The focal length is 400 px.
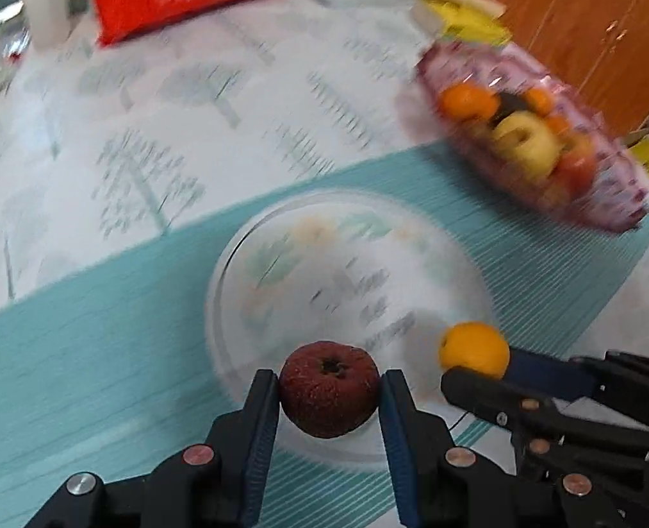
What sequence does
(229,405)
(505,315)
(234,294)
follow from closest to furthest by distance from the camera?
(229,405)
(234,294)
(505,315)

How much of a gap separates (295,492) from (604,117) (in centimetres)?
203.6

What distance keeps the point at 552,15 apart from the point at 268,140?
76.93 inches

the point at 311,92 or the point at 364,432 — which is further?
the point at 311,92

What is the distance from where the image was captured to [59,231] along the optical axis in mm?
248

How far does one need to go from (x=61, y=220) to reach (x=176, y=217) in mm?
96

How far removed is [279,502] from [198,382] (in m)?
0.08

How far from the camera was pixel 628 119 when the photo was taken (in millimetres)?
1337

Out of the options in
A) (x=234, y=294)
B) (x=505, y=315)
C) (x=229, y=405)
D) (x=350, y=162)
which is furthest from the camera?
(x=350, y=162)

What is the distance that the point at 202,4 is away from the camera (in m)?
0.43

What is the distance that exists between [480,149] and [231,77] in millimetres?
259

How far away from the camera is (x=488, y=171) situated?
0.972 feet

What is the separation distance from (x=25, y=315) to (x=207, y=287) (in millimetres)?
134

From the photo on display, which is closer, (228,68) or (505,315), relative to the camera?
(505,315)

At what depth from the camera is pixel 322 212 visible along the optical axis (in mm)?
297

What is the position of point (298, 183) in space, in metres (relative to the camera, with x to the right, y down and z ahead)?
(-0.020, -0.064, 0.309)

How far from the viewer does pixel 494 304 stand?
28.1 centimetres

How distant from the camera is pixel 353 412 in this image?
0.11 metres

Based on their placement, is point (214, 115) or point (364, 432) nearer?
point (364, 432)

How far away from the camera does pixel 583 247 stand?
13.35 inches

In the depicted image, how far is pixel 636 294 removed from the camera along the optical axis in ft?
1.06

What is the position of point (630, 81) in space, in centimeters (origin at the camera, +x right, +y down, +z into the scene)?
(138.2, -84.9, 124.3)

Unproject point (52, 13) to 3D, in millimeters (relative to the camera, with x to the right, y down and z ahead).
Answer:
(-366, -347, 356)
